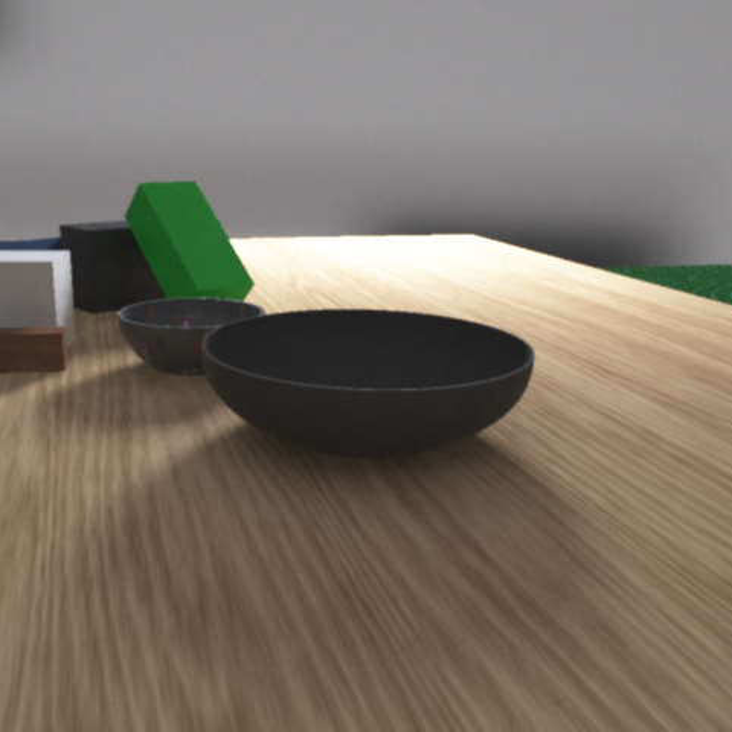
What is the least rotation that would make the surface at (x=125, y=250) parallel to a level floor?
90 degrees

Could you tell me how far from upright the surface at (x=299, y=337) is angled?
22 degrees

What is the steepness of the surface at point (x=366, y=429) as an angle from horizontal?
61 degrees

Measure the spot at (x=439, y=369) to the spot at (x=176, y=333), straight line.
14.6 cm

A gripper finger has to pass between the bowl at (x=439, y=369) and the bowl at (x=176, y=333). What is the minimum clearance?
2.5 cm

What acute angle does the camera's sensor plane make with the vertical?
16 degrees

